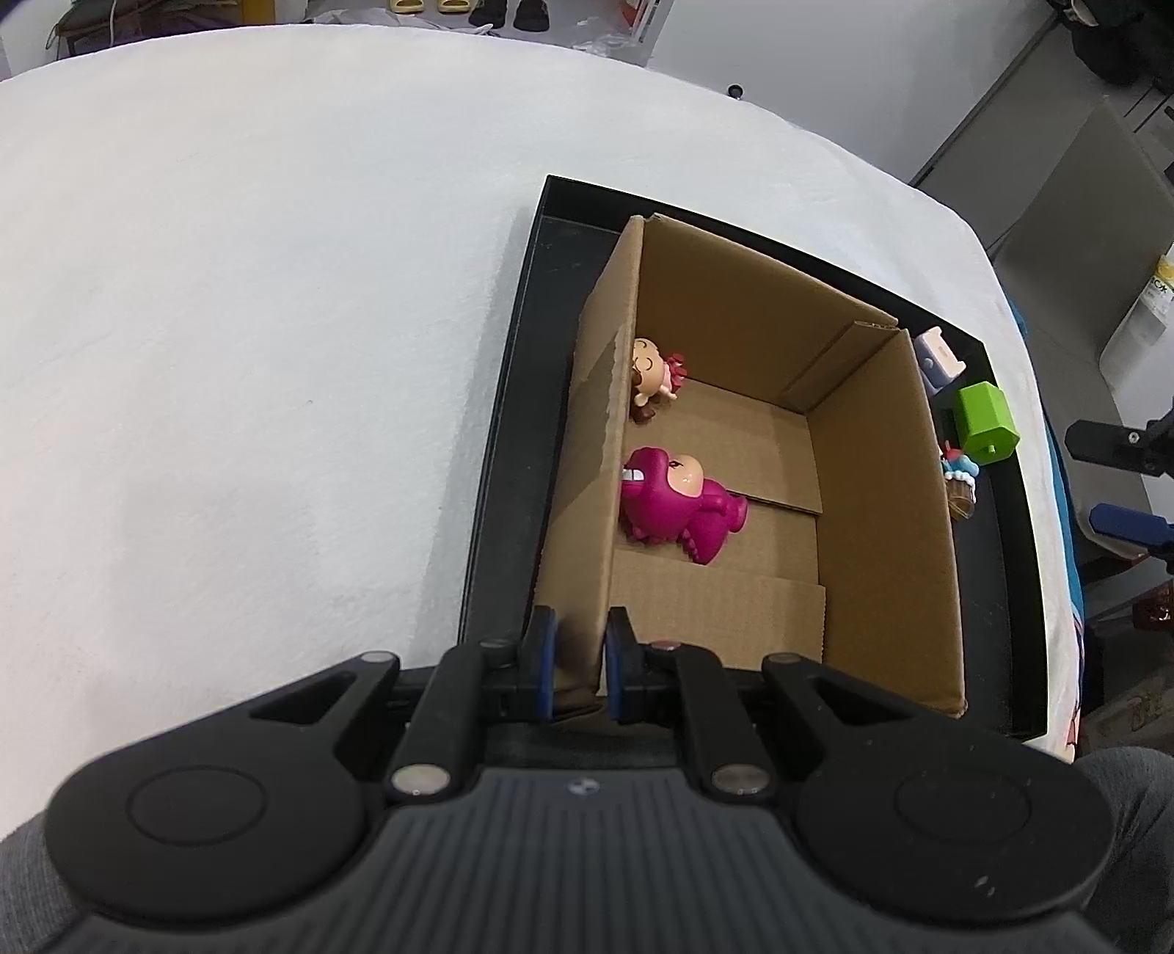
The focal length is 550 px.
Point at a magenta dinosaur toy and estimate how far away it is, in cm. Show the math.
Location: (666, 494)
Edges: (666, 541), (697, 461)
Span in the image = sqrt((697 - 666)^2 + (541 - 461)^2) = 86 px
True span ≈ 3.9 cm
Distance = focal length * true span / span in the image = 550 * 3.9 / 86 = 24.9 cm
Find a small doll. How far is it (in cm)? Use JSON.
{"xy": [658, 379], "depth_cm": 25.7}
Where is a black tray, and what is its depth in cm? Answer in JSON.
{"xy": [580, 220], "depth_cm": 34.9}
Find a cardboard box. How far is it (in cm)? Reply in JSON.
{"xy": [800, 402], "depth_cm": 30.3}
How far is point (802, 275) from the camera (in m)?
0.231
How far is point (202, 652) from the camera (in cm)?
20.0
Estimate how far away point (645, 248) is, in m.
0.227
